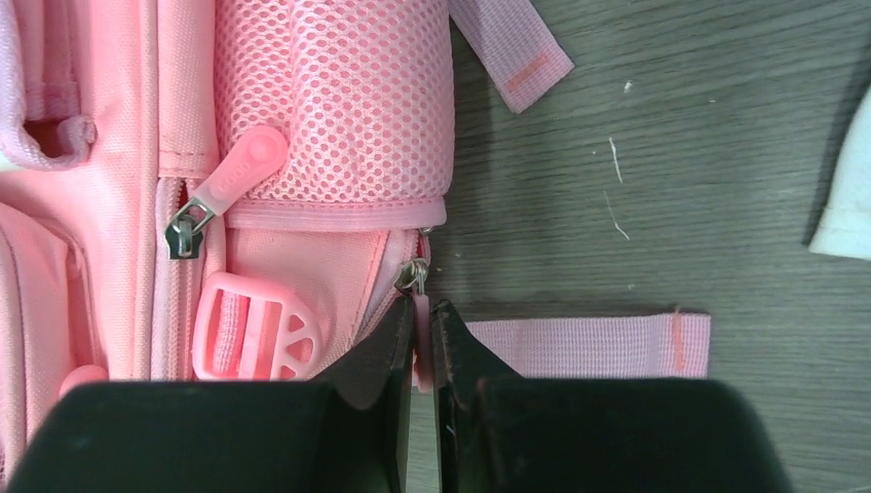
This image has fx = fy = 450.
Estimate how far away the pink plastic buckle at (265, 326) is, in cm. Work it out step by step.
Real size ~ 3.4 cm
Opposite edges: (195, 326), (317, 326)
Size in pixels = 317 - 195 = 122 px
Depth = focal length * real size / size in pixels = 450 * 3.4 / 122 = 12.5 cm
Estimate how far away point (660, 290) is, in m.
0.165
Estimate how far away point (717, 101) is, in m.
0.142
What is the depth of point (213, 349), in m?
0.127
